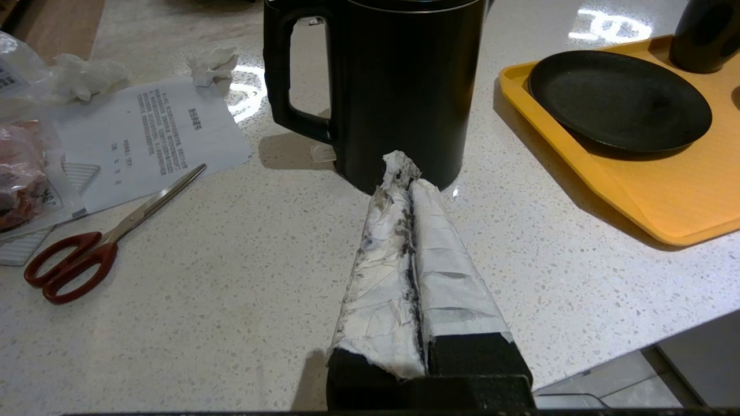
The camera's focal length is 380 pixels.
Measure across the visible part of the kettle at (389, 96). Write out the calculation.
Real size ≈ 17.3 cm
Edges: (268, 96), (472, 96)
Apparent size = 472 − 268 = 204 px
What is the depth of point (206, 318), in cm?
30.1
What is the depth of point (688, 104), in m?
0.44
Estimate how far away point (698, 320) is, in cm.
29.4
